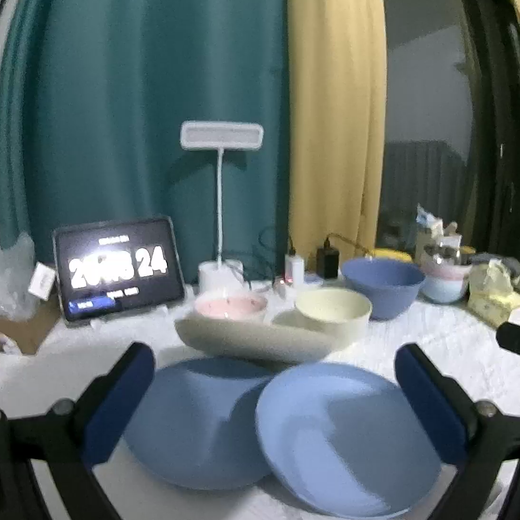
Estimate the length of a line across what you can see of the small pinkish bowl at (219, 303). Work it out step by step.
Real size ≈ 11.9 cm
Opposite edges: (195, 303), (267, 306)
Size in the image = √((267 - 195)² + (306 - 303)²) = 72 px
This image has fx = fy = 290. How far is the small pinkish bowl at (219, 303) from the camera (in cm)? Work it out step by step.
Depth = focal length · real size / size in the image = 290 · 11.9 / 72 = 47.9 cm
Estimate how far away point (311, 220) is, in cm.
63.6
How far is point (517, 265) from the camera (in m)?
0.53
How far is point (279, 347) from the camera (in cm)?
27.6
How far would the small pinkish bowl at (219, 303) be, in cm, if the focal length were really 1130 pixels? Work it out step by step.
Depth = focal length · real size / size in the image = 1130 · 11.9 / 72 = 186.8 cm
